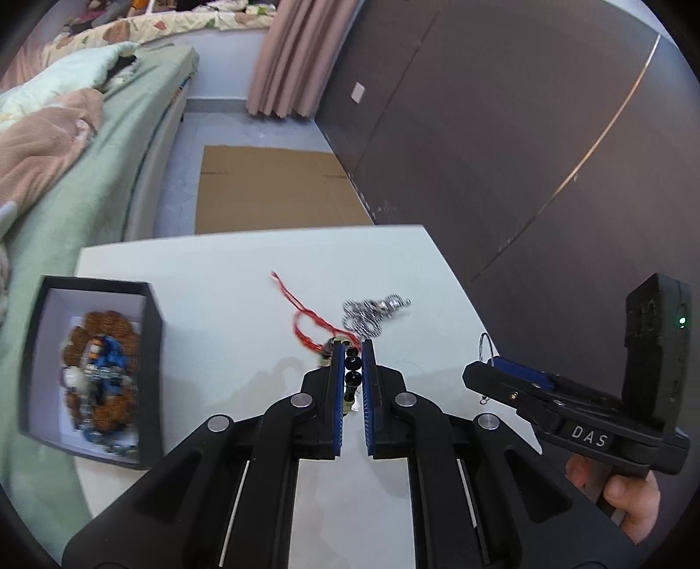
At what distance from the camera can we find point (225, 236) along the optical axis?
25.5cm

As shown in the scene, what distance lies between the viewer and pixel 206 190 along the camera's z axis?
88.3cm

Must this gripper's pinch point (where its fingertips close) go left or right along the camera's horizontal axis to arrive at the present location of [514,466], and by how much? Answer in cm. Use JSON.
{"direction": "right", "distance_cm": 4.5}

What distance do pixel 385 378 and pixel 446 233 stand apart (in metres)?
0.77

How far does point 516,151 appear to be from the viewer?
1.760 feet

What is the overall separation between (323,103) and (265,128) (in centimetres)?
41.3

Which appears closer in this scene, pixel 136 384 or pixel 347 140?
pixel 136 384

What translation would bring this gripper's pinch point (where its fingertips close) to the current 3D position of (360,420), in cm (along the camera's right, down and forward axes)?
(0.9, 8.1, 7.1)

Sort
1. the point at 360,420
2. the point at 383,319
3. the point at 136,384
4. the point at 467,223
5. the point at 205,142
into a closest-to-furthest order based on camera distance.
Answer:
the point at 136,384
the point at 360,420
the point at 383,319
the point at 467,223
the point at 205,142

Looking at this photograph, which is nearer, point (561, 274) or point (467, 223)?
point (561, 274)

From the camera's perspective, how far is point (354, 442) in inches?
7.40

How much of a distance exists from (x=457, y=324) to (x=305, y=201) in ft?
2.90

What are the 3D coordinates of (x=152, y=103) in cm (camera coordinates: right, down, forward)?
(-49.1, -43.9, 42.1)

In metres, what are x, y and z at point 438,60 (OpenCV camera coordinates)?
(0.307, -0.769, 0.670)

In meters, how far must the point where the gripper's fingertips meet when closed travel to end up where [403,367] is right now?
0.13

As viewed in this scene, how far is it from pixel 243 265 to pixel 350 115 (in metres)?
1.24

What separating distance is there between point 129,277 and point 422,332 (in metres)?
0.30

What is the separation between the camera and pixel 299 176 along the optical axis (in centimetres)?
112.2

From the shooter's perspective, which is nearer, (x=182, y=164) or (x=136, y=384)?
(x=136, y=384)

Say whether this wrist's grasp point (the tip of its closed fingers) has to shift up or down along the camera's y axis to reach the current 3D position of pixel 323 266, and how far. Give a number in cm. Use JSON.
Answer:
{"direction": "up", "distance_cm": 4.9}

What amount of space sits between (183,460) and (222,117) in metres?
1.72

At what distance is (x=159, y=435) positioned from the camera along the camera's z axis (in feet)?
0.41

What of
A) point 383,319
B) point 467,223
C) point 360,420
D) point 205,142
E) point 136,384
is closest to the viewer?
point 136,384

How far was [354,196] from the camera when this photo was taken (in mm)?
1170

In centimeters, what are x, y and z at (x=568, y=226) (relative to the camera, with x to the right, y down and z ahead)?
(49.6, -12.2, 45.5)

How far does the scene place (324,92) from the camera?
1.39 m

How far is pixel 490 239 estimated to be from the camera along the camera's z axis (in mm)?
654
